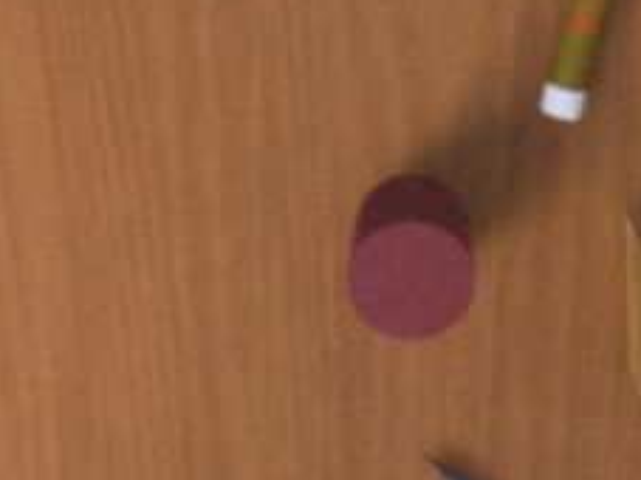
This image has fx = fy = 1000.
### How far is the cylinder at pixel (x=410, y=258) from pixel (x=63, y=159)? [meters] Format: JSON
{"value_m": 0.115}

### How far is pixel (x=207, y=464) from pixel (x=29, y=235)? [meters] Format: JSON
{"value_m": 0.099}

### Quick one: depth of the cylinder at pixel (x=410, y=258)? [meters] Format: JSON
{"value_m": 0.274}

